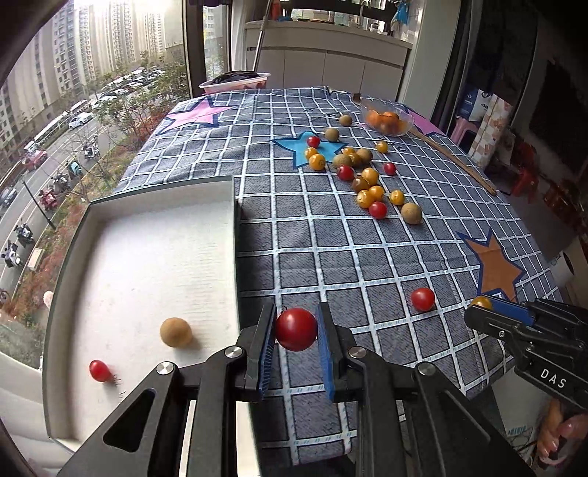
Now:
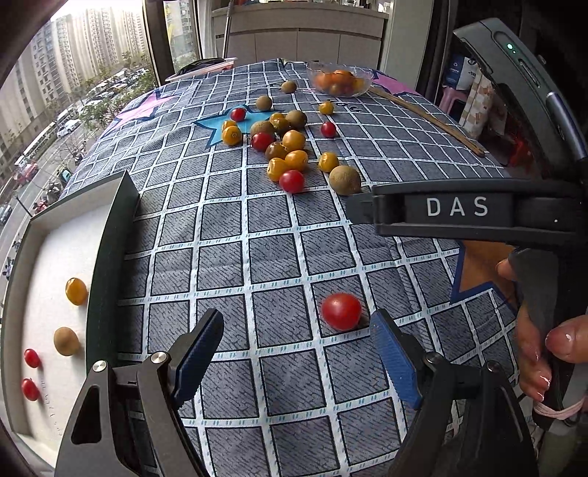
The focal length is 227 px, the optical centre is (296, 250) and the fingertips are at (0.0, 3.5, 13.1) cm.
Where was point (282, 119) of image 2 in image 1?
[354, 154]
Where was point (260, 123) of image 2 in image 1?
[341, 156]
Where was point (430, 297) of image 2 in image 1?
[466, 294]
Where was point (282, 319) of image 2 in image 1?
[387, 304]
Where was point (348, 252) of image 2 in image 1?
[418, 263]
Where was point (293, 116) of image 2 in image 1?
[364, 153]
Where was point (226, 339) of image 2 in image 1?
[353, 319]
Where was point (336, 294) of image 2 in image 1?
[418, 288]
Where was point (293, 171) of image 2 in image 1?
[378, 202]
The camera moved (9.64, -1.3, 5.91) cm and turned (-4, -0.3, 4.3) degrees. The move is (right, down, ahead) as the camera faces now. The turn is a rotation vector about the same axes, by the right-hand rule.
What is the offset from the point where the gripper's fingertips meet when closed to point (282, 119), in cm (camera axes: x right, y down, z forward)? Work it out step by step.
Same point in image 1: (354, 154)
Lens distortion: too large to triangulate
Depth by eye ≈ 24.0 cm
Right of the camera ≈ -1.7 cm
Down from the camera ≈ -15.9 cm
Offset = (right, down, depth) - fingertips = (-1.7, -15.9, 24.0) - (0.0, 3.5, 13.1) = (-1.7, -19.4, 10.9) cm
Would the fingertips close on that exact spot? no
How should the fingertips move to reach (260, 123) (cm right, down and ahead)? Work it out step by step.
Same point in image 1: (341, 156)
Lens distortion: too large to triangulate
Depth by eye ≈ 22.3 cm
Right of the camera ≈ -4.0 cm
Down from the camera ≈ -14.3 cm
Offset = (right, down, depth) - fingertips = (-4.0, -14.3, 22.3) - (0.0, 3.5, 13.1) = (-4.0, -17.8, 9.2) cm
Would the fingertips close on that exact spot? no
